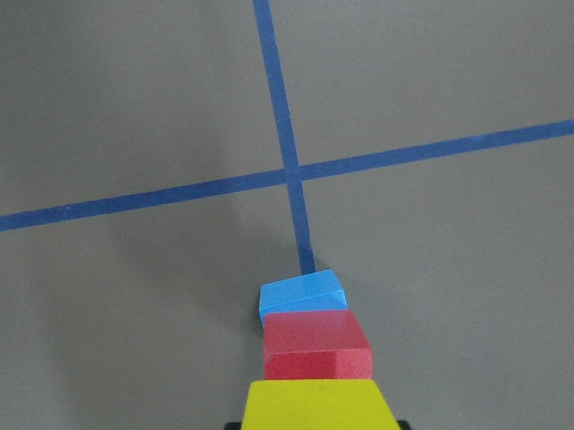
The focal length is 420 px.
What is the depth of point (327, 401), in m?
0.14
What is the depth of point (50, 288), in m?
0.28
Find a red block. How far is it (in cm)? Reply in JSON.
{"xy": [316, 344], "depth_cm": 19.8}
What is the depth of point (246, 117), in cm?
27.0
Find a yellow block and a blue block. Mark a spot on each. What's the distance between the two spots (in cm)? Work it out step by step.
Yellow block: at (319, 405), depth ≈ 14.4 cm
Blue block: at (301, 294), depth ≈ 24.6 cm
Difference in the image plane ≈ 1.9 cm
Depth difference = 24.6 - 14.4 = 10.2 cm
Total distance = √(difference in the image plane² + depth difference²) = √(1.9² + 10.2²) = 10.4 cm
